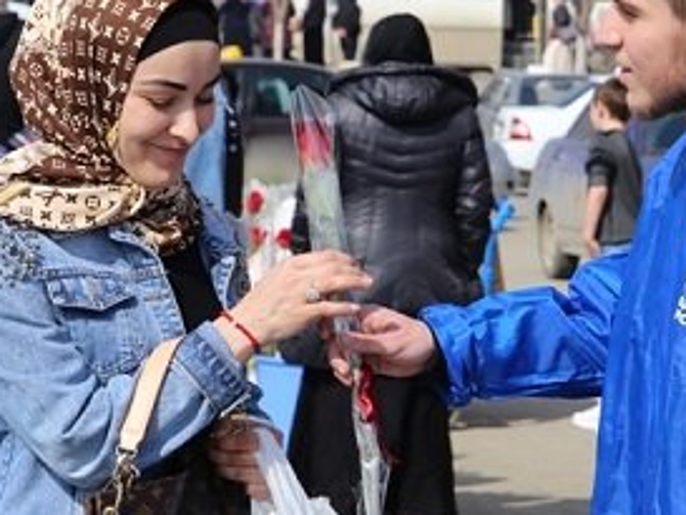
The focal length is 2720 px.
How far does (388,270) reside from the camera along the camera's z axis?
9663 millimetres

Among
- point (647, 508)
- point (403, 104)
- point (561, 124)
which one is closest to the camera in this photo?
point (647, 508)

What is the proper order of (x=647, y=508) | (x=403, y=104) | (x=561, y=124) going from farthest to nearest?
1. (x=561, y=124)
2. (x=403, y=104)
3. (x=647, y=508)

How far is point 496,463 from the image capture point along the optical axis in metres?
11.6

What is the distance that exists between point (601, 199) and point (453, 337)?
340 inches

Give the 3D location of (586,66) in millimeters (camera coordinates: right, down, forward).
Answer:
(4329, -3393, 48239)

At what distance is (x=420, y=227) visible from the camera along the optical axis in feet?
31.7

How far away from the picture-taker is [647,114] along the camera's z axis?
135 inches

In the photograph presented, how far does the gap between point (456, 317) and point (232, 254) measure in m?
0.33

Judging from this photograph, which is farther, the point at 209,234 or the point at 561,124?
the point at 561,124

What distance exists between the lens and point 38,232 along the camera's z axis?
3.59 meters

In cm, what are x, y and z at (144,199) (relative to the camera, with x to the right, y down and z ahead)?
(-26, -8, 364)

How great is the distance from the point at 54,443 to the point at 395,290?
615cm

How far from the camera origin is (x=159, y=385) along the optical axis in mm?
3540

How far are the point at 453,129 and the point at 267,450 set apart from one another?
5.98 meters

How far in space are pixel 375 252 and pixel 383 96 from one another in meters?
0.63

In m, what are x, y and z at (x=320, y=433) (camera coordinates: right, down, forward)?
(-0.08, 0.62, 9.52)

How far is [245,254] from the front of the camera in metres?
3.93

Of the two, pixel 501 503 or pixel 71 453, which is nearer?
pixel 71 453

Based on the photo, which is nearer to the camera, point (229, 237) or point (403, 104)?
point (229, 237)

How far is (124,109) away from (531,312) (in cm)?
68

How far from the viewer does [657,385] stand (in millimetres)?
3341

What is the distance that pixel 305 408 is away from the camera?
951cm
